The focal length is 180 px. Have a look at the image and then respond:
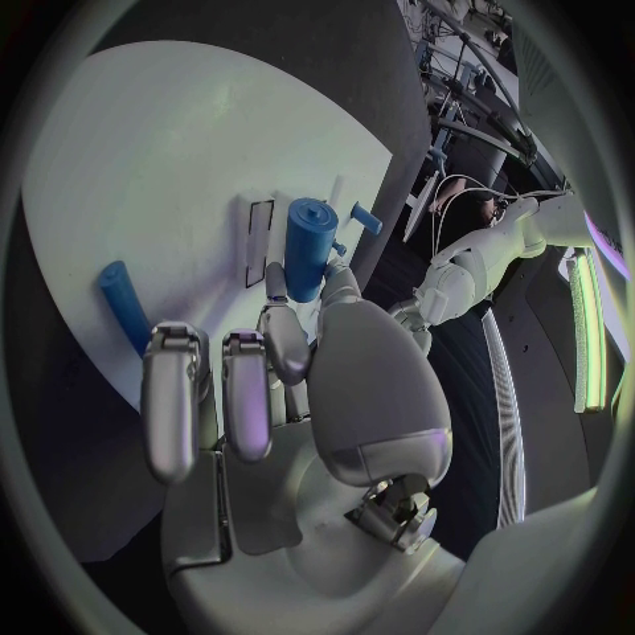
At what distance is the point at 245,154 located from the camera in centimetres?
8.3

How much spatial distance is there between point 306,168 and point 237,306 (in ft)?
0.366

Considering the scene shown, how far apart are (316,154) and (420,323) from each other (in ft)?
1.086

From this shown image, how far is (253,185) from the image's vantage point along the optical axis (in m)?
0.100

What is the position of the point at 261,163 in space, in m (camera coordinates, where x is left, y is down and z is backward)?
(0.033, -0.078, -0.094)

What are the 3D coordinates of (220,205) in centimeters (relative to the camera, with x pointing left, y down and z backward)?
(5.5, -5.3, -9.0)

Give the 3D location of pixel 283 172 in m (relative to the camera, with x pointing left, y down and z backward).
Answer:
(0.021, -0.084, -0.112)

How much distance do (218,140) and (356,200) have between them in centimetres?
19.8

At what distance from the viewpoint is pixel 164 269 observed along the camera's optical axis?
0.261ft

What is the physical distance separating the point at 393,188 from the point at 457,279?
22.3cm

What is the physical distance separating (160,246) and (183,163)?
1.45 inches

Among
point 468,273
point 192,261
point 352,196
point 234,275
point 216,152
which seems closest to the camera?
point 216,152

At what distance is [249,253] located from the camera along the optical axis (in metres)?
0.121

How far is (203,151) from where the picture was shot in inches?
2.54

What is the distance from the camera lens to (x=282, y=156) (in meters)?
0.103

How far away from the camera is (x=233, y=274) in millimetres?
128

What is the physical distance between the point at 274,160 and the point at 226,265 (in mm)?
67

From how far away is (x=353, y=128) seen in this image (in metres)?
0.138

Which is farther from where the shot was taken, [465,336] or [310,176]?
[465,336]

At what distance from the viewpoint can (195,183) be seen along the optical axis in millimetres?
71

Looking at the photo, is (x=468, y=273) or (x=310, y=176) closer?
(x=310, y=176)

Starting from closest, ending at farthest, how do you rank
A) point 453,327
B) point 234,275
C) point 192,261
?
1. point 192,261
2. point 234,275
3. point 453,327

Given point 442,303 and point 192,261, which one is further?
point 442,303
